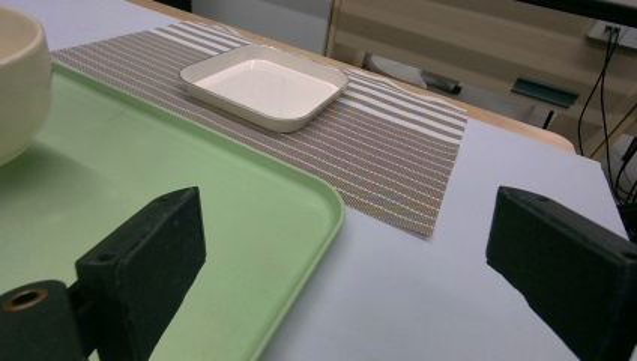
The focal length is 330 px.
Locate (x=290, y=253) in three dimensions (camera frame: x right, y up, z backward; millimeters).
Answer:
(-16, -45, -204)

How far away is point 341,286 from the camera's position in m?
0.193

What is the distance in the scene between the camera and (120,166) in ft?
0.784

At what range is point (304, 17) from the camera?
145.6 centimetres

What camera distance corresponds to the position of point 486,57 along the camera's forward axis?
4.044 feet

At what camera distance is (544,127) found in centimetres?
171.8

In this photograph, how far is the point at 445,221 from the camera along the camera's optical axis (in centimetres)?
25.0

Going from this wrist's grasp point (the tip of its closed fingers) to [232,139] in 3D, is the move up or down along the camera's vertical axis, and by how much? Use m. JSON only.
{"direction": "up", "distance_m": 0.043}

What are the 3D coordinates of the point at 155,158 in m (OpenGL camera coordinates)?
(-0.124, 0.017, -0.251)

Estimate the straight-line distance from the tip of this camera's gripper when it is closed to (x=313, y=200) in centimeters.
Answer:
13.0

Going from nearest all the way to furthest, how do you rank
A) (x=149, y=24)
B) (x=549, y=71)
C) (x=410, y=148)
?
1. (x=410, y=148)
2. (x=149, y=24)
3. (x=549, y=71)

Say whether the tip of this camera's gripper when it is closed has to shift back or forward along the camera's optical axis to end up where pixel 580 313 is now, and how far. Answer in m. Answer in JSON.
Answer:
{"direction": "back", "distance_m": 0.045}

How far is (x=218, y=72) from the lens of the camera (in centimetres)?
38.1

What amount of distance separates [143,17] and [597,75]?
136.4cm

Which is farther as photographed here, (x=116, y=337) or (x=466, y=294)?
(x=466, y=294)

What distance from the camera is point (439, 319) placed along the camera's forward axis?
186 millimetres

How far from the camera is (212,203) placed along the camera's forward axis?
8.86 inches

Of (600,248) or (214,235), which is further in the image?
(214,235)

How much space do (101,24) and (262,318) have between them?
19.16 inches

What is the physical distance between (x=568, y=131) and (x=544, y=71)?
10.17 inches

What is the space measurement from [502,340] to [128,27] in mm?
554

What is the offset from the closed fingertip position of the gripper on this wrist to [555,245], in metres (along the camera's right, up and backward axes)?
(0.045, -0.006, 0.039)

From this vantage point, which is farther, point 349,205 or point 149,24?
point 149,24

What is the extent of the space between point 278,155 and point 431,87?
189.9 cm

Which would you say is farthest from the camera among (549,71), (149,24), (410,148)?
(549,71)

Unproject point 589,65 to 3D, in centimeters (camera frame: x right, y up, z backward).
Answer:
(92.3, 39.1, -109.5)

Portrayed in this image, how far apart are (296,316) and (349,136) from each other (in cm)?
19.4
